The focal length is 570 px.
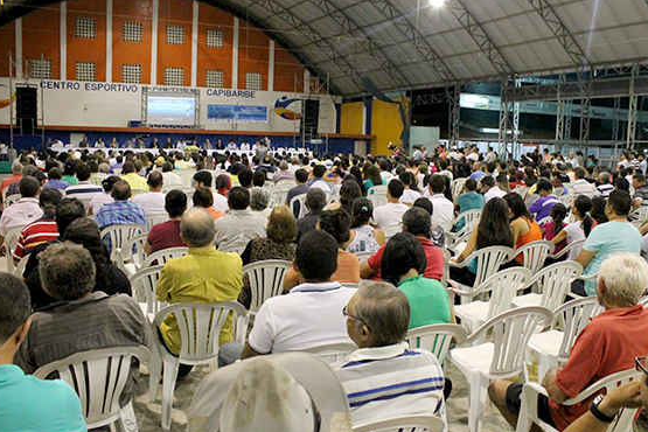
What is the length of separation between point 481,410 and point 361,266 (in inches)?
45.1

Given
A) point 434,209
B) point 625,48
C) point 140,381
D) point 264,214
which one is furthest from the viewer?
point 625,48

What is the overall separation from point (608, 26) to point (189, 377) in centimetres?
1483

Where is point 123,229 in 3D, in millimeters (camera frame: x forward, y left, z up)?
(5077, 1776, -118)

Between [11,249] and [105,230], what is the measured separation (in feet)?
2.61

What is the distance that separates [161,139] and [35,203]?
785 inches

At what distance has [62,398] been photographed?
169cm

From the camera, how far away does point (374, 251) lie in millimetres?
4268

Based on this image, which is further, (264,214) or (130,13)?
(130,13)

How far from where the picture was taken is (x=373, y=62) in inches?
973

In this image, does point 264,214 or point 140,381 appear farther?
point 264,214

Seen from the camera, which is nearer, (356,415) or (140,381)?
(356,415)

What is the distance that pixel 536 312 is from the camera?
277cm

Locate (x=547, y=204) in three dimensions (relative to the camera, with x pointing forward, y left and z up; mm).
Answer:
(6314, -2509, 125)

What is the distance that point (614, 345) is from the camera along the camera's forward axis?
2138mm

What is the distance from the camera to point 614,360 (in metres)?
2.14

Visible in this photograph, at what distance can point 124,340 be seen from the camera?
2.36m

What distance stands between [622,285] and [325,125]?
2768 cm

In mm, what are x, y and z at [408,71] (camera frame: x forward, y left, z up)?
(23407, -3493, 5988)

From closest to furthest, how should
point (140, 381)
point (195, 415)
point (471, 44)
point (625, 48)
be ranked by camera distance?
1. point (195, 415)
2. point (140, 381)
3. point (625, 48)
4. point (471, 44)

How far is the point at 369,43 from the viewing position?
2316 cm

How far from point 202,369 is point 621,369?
8.59 ft

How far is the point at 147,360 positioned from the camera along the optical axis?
7.86 feet
